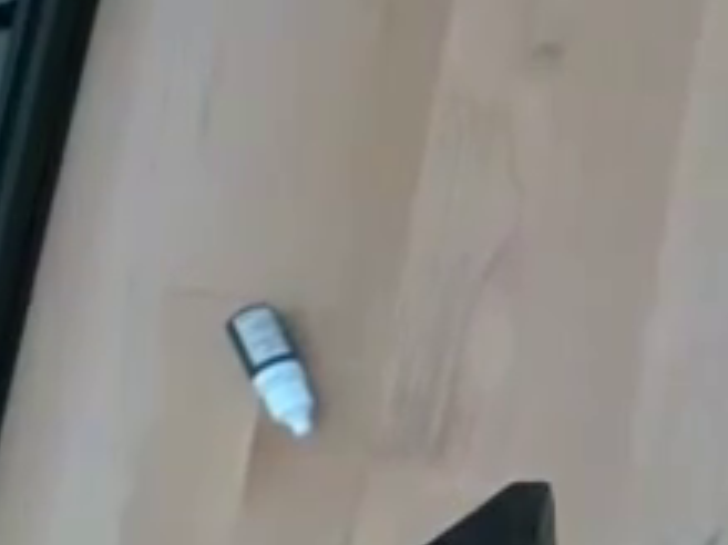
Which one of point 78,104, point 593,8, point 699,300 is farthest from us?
point 78,104

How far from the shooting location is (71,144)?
18.82 inches

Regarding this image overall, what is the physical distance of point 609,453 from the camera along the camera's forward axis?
1.133 feet

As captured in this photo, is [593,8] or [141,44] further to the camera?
[141,44]

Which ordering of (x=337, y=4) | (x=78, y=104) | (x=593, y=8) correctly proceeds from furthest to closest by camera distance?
(x=78, y=104) → (x=337, y=4) → (x=593, y=8)

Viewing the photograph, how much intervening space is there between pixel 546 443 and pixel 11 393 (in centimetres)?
22.2

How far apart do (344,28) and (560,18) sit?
8.6 centimetres

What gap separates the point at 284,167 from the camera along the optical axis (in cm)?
42.8

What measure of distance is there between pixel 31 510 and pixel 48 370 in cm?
5.4

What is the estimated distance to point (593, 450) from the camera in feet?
1.142

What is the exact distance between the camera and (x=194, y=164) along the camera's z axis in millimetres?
447

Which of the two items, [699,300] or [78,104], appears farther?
[78,104]

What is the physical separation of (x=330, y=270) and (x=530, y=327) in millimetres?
81

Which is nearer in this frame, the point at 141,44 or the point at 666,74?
the point at 666,74

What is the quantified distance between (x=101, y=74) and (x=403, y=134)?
0.458ft

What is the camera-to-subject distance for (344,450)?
0.392 m

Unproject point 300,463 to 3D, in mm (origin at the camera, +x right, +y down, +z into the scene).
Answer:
(-21, 68, 398)

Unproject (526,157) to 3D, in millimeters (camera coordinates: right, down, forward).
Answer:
(57, -41, 381)

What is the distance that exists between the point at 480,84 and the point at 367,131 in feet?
0.152

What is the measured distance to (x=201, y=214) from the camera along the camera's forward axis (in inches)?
17.37

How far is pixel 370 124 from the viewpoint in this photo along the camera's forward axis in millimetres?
414

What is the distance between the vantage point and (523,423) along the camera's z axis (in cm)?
36.2

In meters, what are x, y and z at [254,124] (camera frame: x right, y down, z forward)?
(-0.039, -0.056, 0.438)
